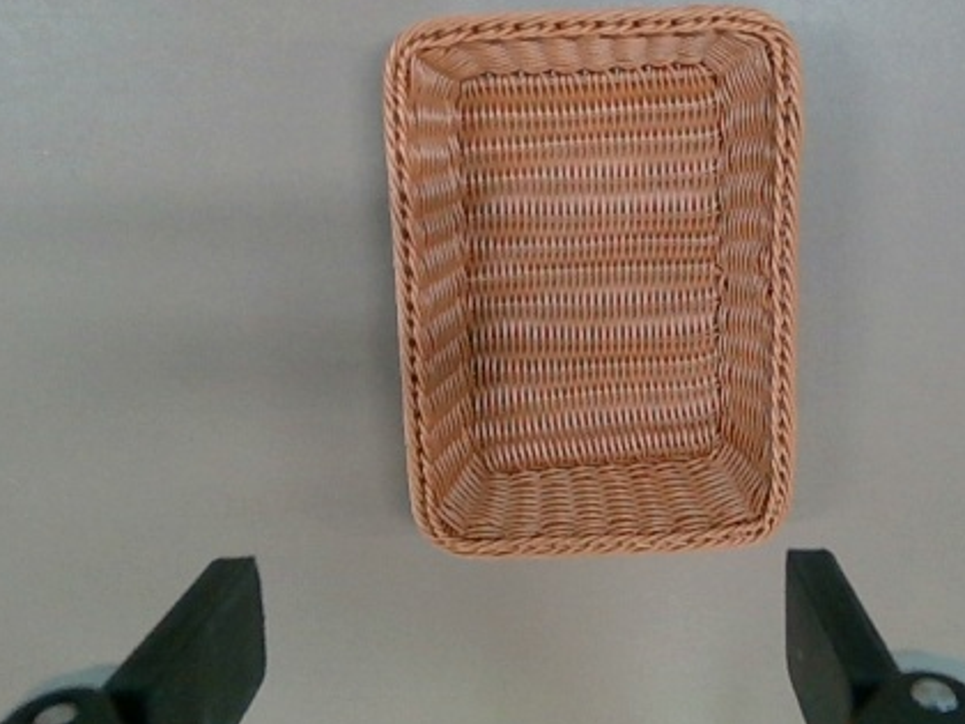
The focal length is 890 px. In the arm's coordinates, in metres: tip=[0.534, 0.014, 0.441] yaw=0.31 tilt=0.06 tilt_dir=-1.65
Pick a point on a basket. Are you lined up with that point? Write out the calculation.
Basket: pixel (591, 26)
Going straight down, the gripper lands at: (575, 223)
Gap right in the picture ~ 0.012 m
Gap up in the picture ~ 0.124 m
Picture right, in the arm's axes = (cos(yaw), sin(yaw)) = (cos(0.31), sin(0.31)) = (0.952, 0.305)
Picture up, in the arm's axes = (-sin(yaw), cos(yaw)) = (-0.305, 0.952)
Move = gap right * picture right + gap up * picture up = 0.012 * (0.952, 0.305) + 0.124 * (-0.305, 0.952) = (-0.026, 0.122) m
New position = tip + move = (0.534, 0.014) + (-0.026, 0.122) = (0.508, 0.136) m
Distance to move = sqrt((-0.026)**2 + 0.122**2) = 0.125 m
Lined up (within 0.02 m)? 0.125 >= 0.02, so no
